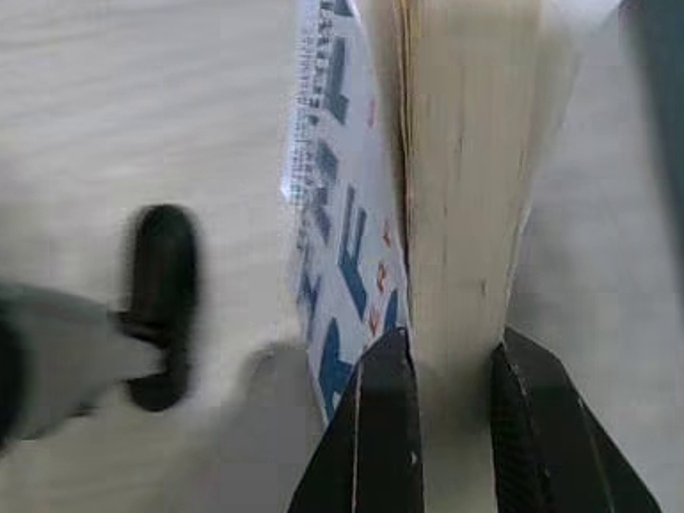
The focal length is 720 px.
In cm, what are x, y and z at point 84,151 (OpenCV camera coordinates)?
(-23.5, -9.7, 67.4)

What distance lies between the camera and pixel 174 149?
662 millimetres

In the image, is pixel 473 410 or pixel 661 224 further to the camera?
pixel 661 224

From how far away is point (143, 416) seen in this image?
0.699 metres

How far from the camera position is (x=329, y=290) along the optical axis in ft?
0.617

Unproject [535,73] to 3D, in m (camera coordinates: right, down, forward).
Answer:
(0.023, -0.022, 0.084)

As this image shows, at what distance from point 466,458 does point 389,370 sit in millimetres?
22

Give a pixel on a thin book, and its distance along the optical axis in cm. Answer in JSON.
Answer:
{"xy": [469, 105], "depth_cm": 8.4}

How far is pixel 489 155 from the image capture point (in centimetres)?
8.5

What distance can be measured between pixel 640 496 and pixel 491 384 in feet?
0.092

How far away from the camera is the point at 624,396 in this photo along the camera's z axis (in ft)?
2.022

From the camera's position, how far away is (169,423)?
2.257 ft

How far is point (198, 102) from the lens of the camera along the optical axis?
657mm

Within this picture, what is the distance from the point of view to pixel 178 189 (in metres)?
0.665

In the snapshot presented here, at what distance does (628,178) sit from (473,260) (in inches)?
22.27

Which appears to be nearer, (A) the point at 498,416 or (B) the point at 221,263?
(A) the point at 498,416

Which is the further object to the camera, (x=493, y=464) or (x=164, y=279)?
(x=164, y=279)

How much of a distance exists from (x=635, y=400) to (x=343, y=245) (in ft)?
1.716
